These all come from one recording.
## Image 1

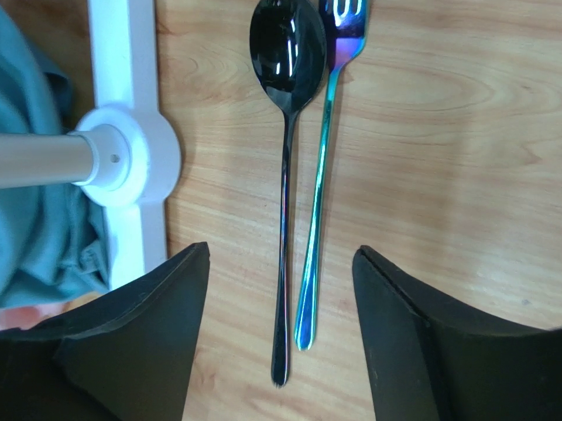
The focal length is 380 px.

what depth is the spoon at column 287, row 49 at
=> 16.9 cm
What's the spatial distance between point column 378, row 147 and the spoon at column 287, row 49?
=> 6.3 cm
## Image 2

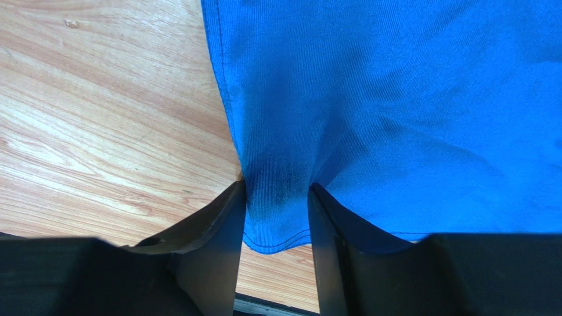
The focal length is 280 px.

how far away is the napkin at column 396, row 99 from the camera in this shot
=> 12.2 cm
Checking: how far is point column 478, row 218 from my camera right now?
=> 16.2 cm
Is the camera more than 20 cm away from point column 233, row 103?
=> No
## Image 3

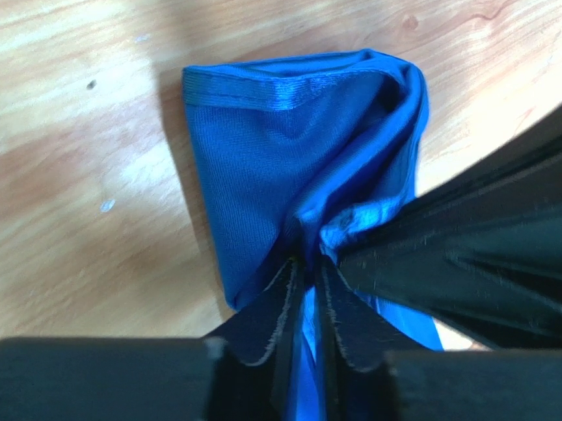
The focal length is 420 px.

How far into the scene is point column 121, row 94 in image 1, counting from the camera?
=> 20.2 cm
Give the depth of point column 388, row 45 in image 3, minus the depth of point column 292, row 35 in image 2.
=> 5.4 cm
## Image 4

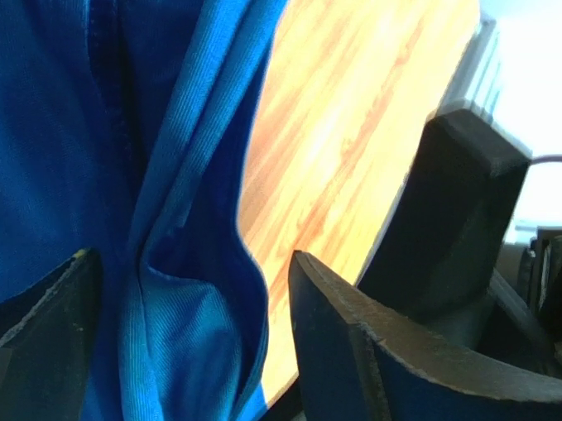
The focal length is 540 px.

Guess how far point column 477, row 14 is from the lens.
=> 51.8 cm
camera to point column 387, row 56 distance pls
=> 33.9 cm
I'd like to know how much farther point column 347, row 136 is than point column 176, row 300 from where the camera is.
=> 15.2 cm
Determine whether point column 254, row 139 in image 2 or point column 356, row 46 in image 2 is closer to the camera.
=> Point column 356, row 46 in image 2
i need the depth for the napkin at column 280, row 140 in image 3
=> 13.3 cm
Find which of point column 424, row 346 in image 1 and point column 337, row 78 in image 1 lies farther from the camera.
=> Point column 337, row 78 in image 1
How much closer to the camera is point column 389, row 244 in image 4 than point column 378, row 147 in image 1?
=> 4.4 cm
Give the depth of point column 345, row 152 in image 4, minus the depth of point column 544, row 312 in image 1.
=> 12.8 cm
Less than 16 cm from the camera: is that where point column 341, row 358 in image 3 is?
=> Yes
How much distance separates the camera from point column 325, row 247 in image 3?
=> 13.4 cm
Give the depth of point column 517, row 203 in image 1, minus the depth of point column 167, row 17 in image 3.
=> 5.1 cm
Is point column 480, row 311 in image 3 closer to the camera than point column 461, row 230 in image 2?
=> Yes
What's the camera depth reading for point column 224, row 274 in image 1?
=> 22.7 cm
